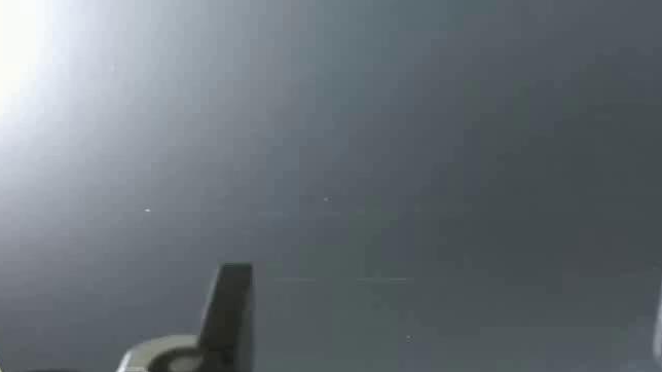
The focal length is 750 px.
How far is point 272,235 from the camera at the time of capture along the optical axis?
57.0 centimetres

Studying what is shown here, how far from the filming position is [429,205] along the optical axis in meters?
0.533

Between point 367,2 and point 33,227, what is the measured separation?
0.334 m

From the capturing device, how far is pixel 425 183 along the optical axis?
20.70 inches

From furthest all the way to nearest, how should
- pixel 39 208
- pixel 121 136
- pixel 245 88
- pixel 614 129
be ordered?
pixel 39 208
pixel 121 136
pixel 245 88
pixel 614 129

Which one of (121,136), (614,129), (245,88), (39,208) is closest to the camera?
(614,129)

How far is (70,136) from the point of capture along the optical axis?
56.3 centimetres

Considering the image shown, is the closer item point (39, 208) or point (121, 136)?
point (121, 136)

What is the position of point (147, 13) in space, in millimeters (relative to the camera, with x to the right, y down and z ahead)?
(-123, -115, 507)

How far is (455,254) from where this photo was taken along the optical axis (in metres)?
0.547

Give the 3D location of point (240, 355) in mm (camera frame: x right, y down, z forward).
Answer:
(-16, 29, 130)

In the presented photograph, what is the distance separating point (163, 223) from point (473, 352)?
0.261 meters

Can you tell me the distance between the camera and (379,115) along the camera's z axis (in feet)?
1.669

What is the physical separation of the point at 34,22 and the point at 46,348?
0.307 metres

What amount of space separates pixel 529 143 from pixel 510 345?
16.8 cm

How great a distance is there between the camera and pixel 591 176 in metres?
0.499

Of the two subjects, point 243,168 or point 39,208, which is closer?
point 243,168

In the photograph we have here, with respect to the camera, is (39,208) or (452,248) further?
(39,208)

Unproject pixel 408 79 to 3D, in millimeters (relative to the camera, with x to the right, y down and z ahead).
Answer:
(50, -69, 493)

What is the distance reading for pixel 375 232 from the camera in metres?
0.551

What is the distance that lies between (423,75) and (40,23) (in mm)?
267

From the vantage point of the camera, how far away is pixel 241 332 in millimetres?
128

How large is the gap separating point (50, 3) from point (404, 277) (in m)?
0.317
